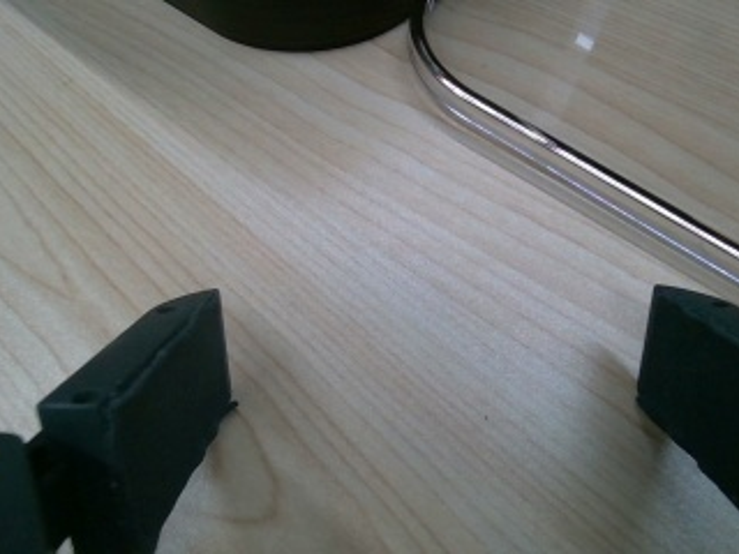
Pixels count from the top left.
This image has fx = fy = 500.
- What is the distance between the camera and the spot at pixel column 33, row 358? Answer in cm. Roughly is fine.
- 11 cm
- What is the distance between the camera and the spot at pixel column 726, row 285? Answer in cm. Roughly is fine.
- 11 cm
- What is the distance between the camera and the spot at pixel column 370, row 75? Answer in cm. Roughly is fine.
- 14 cm
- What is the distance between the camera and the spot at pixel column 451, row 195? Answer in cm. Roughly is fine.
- 12 cm
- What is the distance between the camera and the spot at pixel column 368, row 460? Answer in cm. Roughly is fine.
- 9 cm
